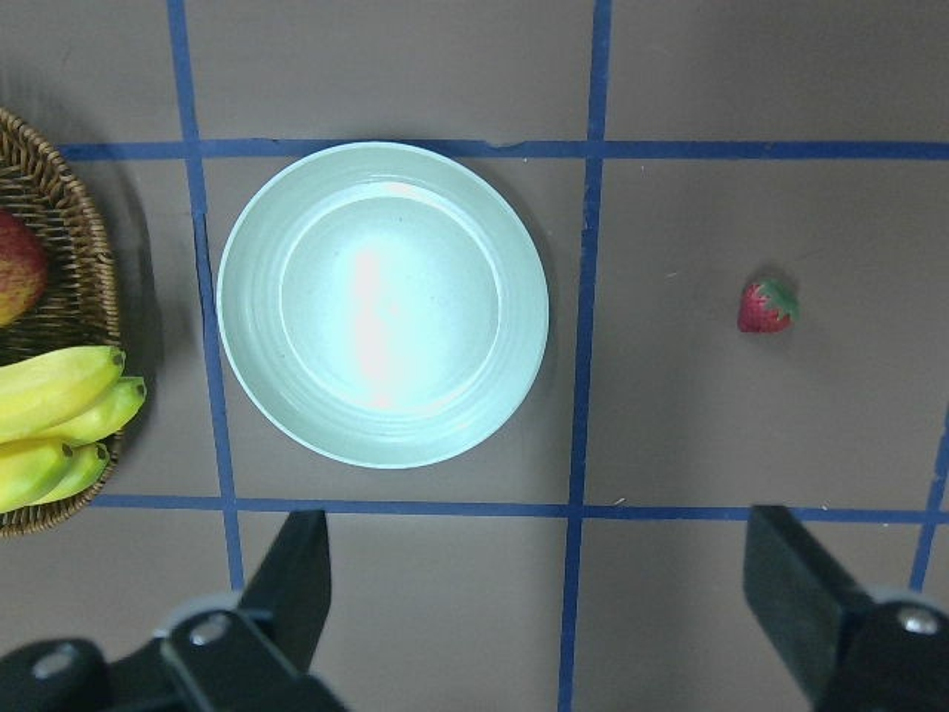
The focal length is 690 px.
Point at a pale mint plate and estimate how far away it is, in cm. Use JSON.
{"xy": [383, 288], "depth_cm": 42.5}
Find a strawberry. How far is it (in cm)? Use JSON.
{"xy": [768, 304], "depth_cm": 39.7}
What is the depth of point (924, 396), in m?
0.439
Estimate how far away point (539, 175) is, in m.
0.408
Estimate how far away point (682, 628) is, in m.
0.494
